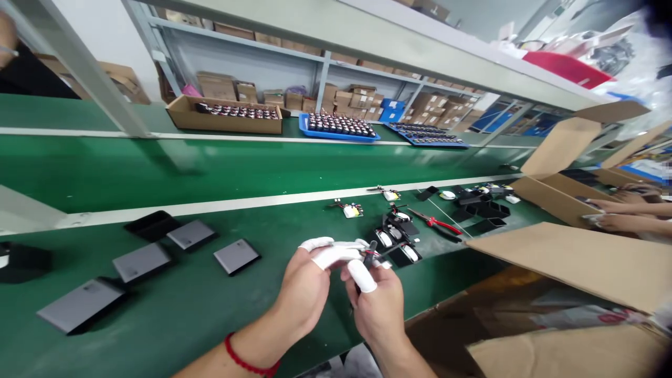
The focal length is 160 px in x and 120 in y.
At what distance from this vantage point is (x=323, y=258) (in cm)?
18.7

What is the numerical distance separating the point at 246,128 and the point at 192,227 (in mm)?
606

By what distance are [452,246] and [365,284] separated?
0.368 m

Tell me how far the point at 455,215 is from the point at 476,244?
215 millimetres

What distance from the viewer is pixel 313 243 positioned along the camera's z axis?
252mm

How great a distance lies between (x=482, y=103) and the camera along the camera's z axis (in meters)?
4.142

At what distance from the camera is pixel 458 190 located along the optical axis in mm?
650

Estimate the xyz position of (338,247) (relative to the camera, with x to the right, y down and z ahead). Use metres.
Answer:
(0.007, 0.099, 0.207)

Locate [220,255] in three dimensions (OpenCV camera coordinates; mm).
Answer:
(-193, 154, 282)

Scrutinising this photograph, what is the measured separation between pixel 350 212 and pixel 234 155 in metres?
0.713

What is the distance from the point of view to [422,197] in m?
0.549

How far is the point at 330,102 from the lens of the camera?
2788mm

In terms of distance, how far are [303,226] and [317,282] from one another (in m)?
0.237

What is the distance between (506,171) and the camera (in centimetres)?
105.3

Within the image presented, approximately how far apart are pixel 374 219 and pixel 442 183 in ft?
1.372

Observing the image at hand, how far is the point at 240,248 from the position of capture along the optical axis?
0.296 meters

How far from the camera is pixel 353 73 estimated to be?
8.661ft

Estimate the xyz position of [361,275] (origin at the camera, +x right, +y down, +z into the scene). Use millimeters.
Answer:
(34, 138, 195)
